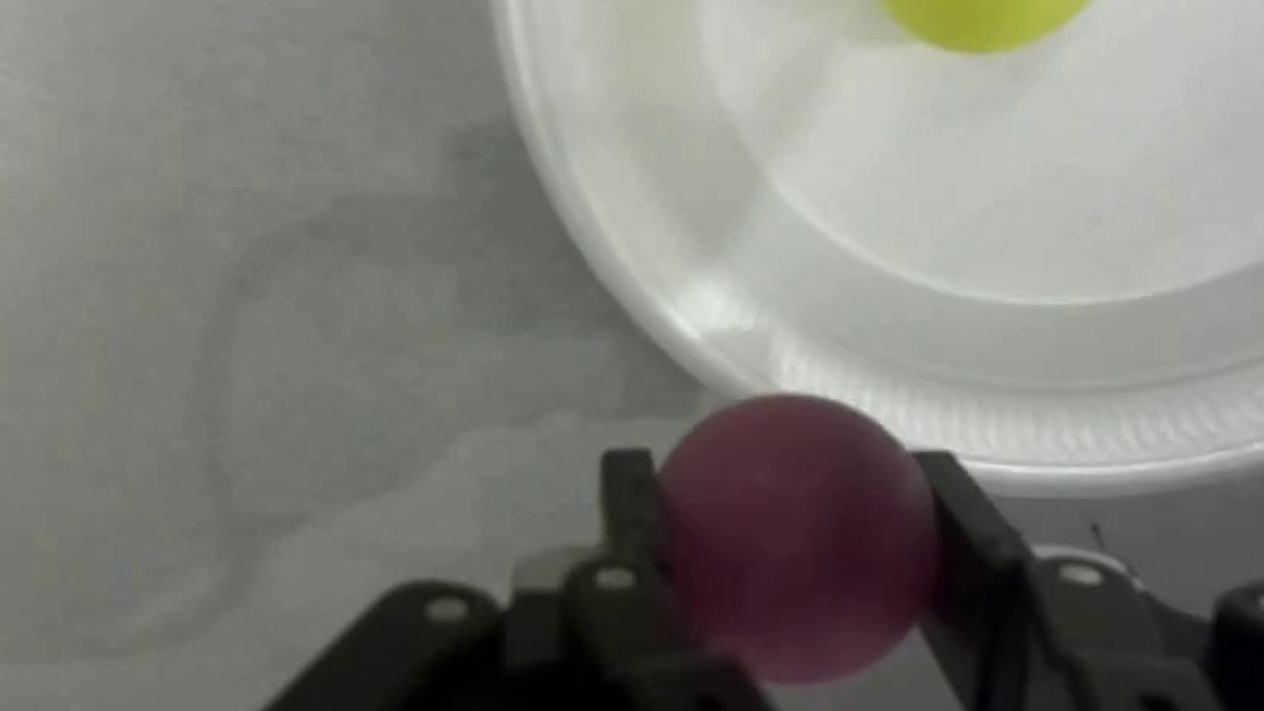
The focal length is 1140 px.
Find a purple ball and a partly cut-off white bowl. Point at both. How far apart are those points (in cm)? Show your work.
Purple ball: pixel (795, 493), depth ≈ 13.9 cm
Partly cut-off white bowl: pixel (1141, 251), depth ≈ 23.6 cm
Gap in the image plane ≈ 10.0 cm
Depth gap = 23.6 − 13.9 = 9.7 cm
Total distance = √(gap in the image plane² + depth gap²) = √(10.0² + 9.7²) = 13.9 cm
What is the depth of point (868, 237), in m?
0.24
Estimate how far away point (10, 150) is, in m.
0.24
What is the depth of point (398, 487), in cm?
28.7
